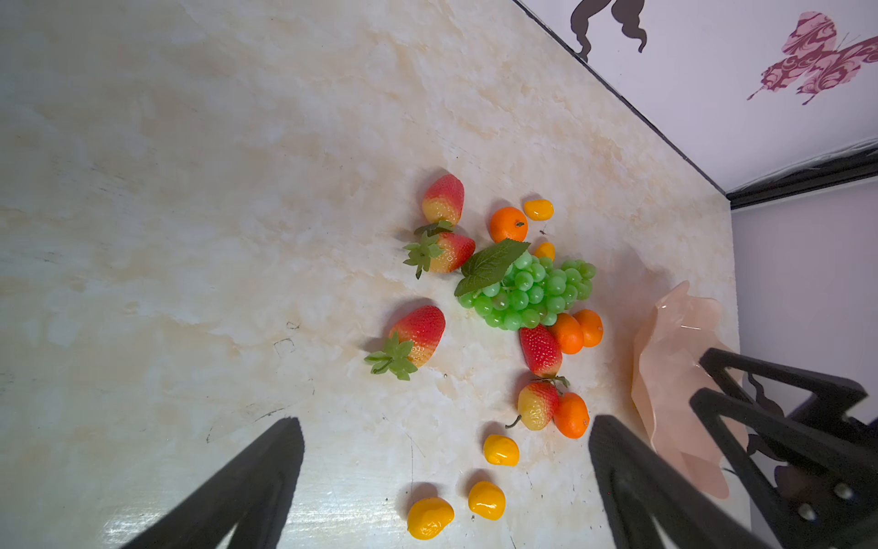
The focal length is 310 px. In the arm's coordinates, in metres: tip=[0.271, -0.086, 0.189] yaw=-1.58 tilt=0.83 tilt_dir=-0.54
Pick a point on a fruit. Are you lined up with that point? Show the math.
Fruit: pixel (528, 294)
Spot straight below the gripper: (335, 375)
Error right in the image: about 0.177 m
Error up in the image: about 0.067 m
Image right, in the arm's axes = (cos(yaw), sin(yaw)) = (cos(-1.58), sin(-1.58)) = (-0.009, -1.000)
Image up, in the arm's axes = (-sin(yaw), cos(yaw)) = (1.000, -0.009)
Move = error right * image right + error up * image up = 0.177 * (-0.009, -1.000) + 0.067 * (1.000, -0.009) = (0.065, -0.178) m
New position = tip + move = (0.271, -0.086) + (0.065, -0.178) = (0.336, -0.264) m
Length of the move = sqrt(0.065^2 + (-0.178)^2) = 0.189 m
Lined up (within 0.02 m)? 0.189 >= 0.02, so no
